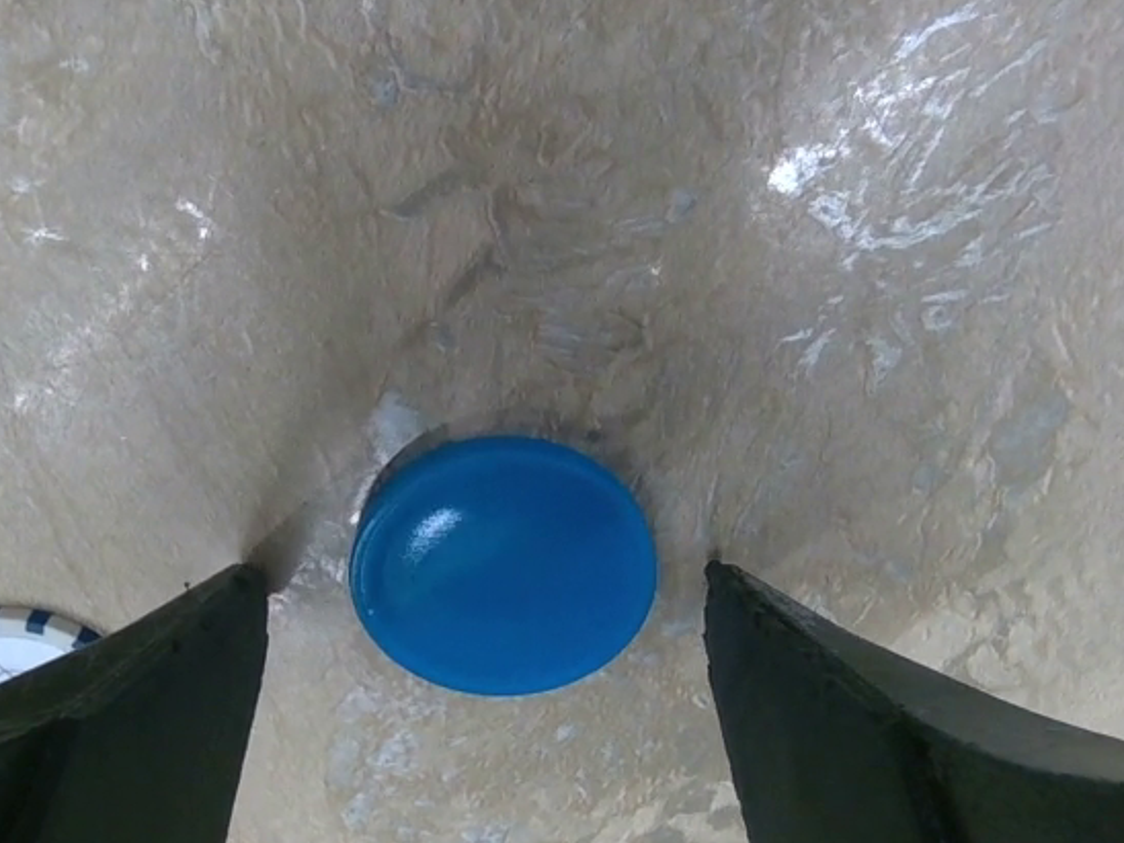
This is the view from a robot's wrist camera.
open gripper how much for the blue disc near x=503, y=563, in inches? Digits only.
1.9

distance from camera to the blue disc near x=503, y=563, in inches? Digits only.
5.6

